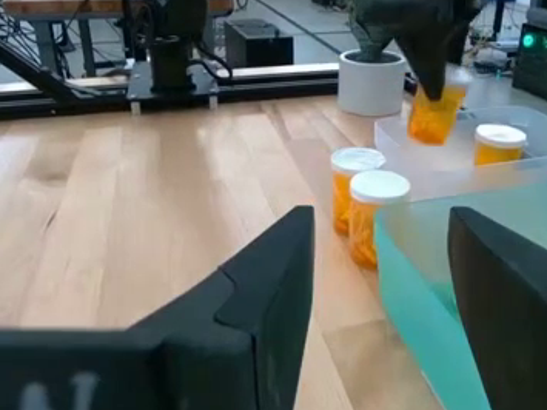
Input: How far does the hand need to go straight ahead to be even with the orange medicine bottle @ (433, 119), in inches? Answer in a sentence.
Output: The orange medicine bottle @ (433, 119) lies ahead of the gripper tips, along the gripper axis, by 13.0 in.
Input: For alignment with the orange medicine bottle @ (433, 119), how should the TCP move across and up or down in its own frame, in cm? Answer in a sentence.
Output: The in-plane displacement from the gripper axis to the orange medicine bottle @ (433, 119) amounts to 7.8 cm to the right and 7.2 cm down.
